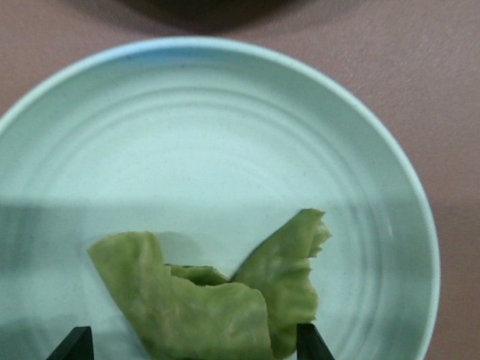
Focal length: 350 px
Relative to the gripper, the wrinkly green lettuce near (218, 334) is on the right.
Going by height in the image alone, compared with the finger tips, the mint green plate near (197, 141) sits higher.
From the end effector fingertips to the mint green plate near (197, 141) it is 8.8 centimeters.
